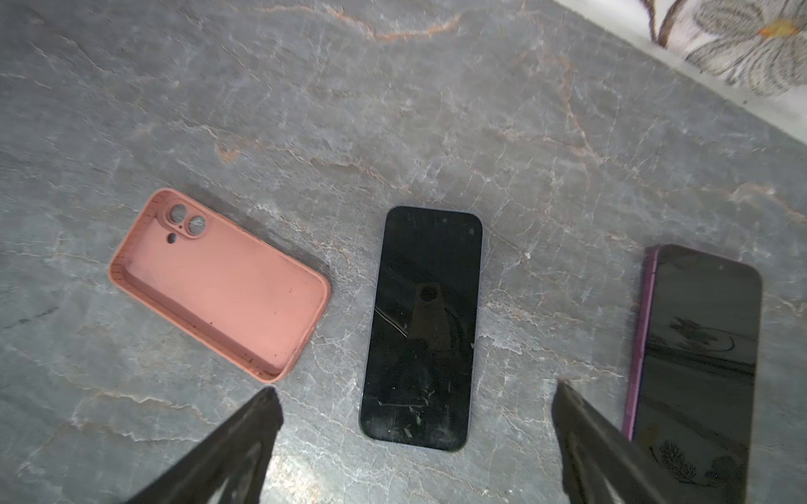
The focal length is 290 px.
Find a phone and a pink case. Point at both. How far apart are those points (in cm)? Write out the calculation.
Phone: at (416, 396), depth ≈ 18.3 cm
Pink case: at (248, 300), depth ≈ 20.4 cm
Offset in the image plane ≈ 13.2 cm
Depth offset = 20.4 - 18.3 = 2.1 cm
Distance = sqrt(offset in the image plane^2 + depth offset^2) = sqrt(13.2^2 + 2.1^2) = 13.4 cm
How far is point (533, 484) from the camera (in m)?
0.18
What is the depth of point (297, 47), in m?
0.24
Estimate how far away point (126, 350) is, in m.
0.20
